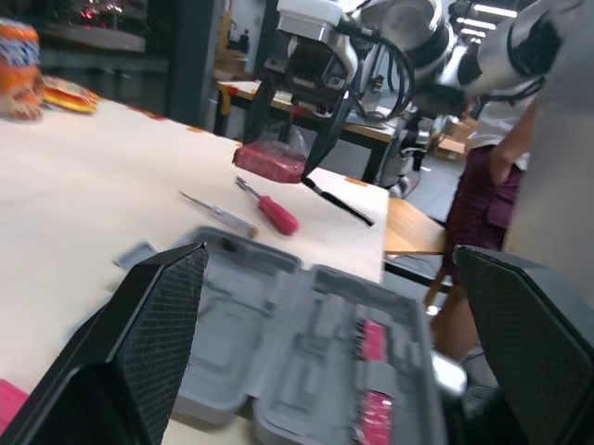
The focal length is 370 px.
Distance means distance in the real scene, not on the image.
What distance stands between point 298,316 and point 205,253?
212mm

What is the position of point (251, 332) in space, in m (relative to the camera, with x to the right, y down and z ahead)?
(-0.042, 0.083, 0.278)

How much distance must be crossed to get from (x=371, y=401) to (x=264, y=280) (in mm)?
145

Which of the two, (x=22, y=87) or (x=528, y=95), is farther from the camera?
(x=22, y=87)

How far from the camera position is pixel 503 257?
3.35 inches

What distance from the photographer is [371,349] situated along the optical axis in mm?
288

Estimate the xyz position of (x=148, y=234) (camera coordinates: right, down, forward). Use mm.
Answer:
(-163, 11, 372)

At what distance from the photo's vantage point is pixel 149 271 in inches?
2.92

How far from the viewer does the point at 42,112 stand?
1.922 feet

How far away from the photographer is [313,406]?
9.21 inches

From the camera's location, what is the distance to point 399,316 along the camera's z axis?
0.349 meters

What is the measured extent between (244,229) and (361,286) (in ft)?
0.511

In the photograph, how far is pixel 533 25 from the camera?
13.51 inches

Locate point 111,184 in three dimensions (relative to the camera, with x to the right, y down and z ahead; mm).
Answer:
(-245, -49, 452)

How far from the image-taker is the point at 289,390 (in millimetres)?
238

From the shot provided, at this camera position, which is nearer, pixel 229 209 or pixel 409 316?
pixel 409 316

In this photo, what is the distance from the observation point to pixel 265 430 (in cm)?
20.2

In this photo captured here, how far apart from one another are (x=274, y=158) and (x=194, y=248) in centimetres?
22.8

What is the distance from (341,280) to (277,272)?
64 mm

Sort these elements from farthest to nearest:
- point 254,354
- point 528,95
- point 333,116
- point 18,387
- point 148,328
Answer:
1. point 528,95
2. point 333,116
3. point 254,354
4. point 18,387
5. point 148,328

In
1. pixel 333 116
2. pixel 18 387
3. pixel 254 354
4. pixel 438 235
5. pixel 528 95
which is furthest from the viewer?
pixel 438 235

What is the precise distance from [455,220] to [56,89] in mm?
969

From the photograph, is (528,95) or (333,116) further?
(528,95)
